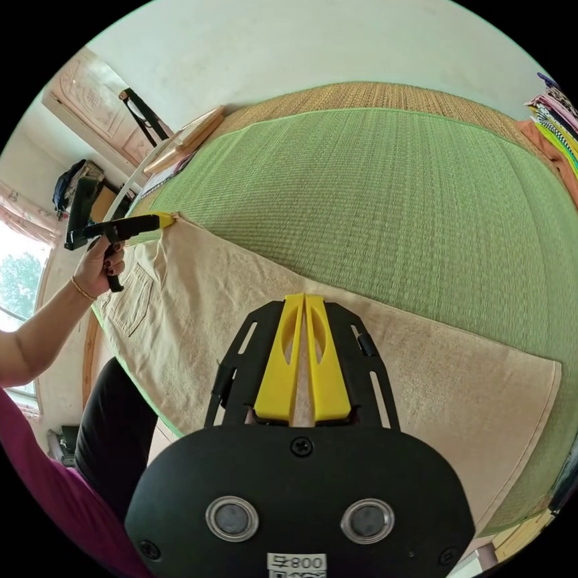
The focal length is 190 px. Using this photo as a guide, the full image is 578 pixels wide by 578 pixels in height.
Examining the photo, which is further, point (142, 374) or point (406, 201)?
point (142, 374)

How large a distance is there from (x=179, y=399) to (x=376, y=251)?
0.374m

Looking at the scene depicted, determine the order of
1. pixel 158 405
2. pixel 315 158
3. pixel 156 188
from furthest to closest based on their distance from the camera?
pixel 156 188 → pixel 315 158 → pixel 158 405

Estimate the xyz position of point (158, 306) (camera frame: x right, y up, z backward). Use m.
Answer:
(-0.282, -0.031, -0.351)

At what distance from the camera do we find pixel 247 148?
1.508 feet

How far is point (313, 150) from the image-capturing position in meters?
0.346

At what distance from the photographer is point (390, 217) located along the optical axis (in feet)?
0.756

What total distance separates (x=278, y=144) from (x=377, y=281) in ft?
1.414

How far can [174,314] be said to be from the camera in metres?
0.311

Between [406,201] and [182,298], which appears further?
[182,298]

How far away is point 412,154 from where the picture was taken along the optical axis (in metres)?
0.256

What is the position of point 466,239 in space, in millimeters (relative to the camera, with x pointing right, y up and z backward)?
(236, 72, -178)

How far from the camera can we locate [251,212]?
0.339 metres

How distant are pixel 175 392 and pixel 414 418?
1.140 feet

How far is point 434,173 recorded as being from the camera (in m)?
0.227

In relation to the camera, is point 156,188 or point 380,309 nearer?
point 380,309

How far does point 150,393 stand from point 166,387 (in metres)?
0.058

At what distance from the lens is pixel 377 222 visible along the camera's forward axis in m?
0.235

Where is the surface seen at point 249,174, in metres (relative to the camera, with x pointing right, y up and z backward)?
(-0.097, 0.269, -0.397)

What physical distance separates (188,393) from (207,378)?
0.053 metres

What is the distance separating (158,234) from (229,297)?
40.7 centimetres

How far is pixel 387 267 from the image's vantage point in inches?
8.27

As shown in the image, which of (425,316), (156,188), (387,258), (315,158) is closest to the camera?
(425,316)
